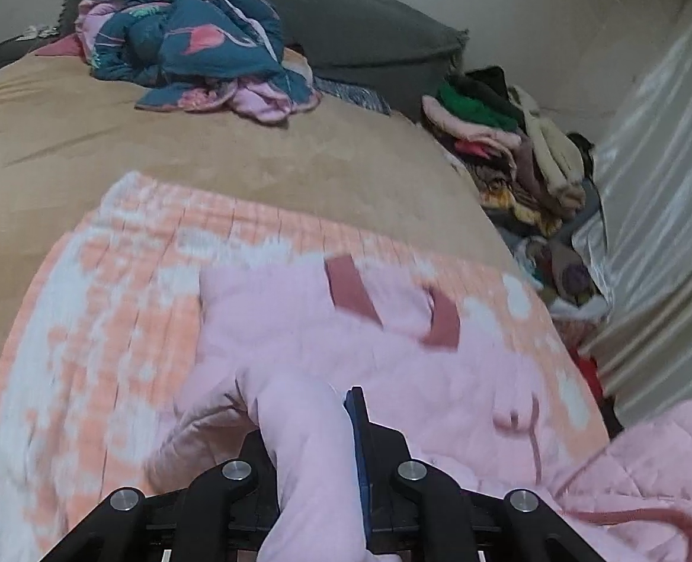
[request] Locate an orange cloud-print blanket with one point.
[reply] (98, 315)
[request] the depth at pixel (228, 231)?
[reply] 54.3 centimetres.
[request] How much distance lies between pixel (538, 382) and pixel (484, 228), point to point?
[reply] 65.1 centimetres.
